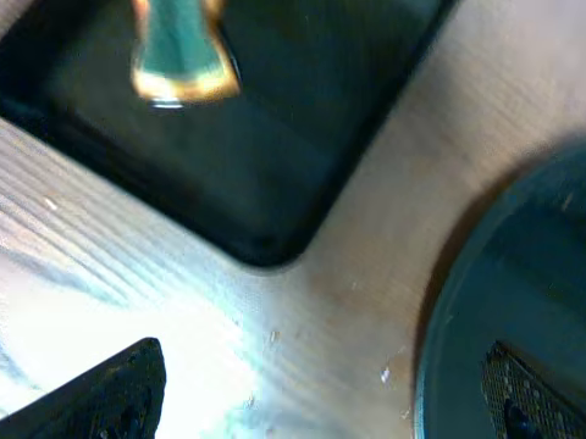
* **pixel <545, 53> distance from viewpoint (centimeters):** 27.4
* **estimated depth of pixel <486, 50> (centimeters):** 27.0
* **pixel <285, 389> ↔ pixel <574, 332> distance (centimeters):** 20.1
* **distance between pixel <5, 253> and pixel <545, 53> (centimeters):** 37.5
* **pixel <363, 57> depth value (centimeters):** 26.0
